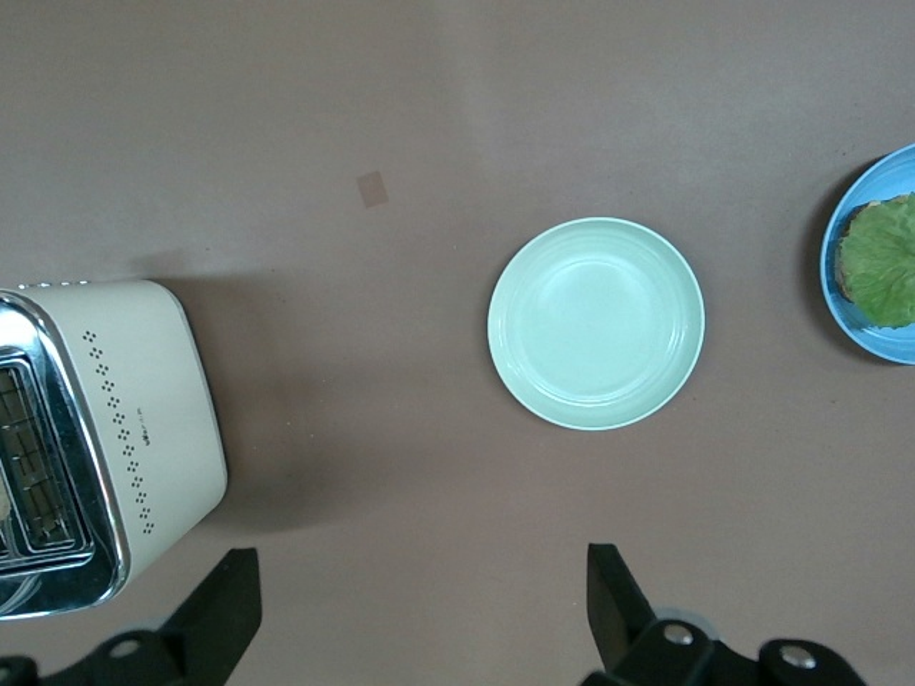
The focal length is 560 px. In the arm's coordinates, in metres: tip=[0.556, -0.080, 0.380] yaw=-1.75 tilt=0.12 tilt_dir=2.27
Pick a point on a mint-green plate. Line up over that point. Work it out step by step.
Mint-green plate: at (595, 307)
Going straight down, the gripper lands at: (482, 340)
Offset right in the image ≈ 0.108 m
Offset up in the image ≈ 0.032 m
Image right, in the arm's axes = (cos(yaw), sin(yaw)) = (cos(-1.75), sin(-1.75)) = (-0.178, -0.984)
Image up, in the arm's axes = (-sin(yaw), cos(yaw)) = (0.984, -0.178)
Move = offset right × image right + offset up × image up = 0.108 × (-0.178, -0.984) + 0.032 × (0.984, -0.178) = (0.012, -0.112) m
Target = tip + move = (0.556, -0.080) + (0.012, -0.112) = (0.568, -0.192) m
Length of the move = √(0.012² + (-0.112)²) = 0.113 m
Lined up before the move (within 0.02 m)? 0.113 ≥ 0.02, so no
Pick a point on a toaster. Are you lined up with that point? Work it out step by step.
Toaster: at (112, 463)
Going straight down, the gripper lands at: (482, 340)
Offset right in the image ≈ -0.271 m
Offset up in the image ≈ -0.064 m
Image right, in the arm's axes = (cos(yaw), sin(yaw)) = (cos(-1.75), sin(-1.75)) = (-0.178, -0.984)
Image up, in the arm's axes = (-sin(yaw), cos(yaw)) = (0.984, -0.178)
Move = offset right × image right + offset up × image up = -0.271 × (-0.178, -0.984) + (-0.064) × (0.984, -0.178) = (-0.015, 0.278) m
Target = tip + move = (0.556, -0.080) + (-0.015, 0.278) = (0.541, 0.198) m
Length of the move = √((-0.015)² + 0.278²) = 0.278 m
Lined up (within 0.02 m)? 0.278 ≥ 0.02, so no
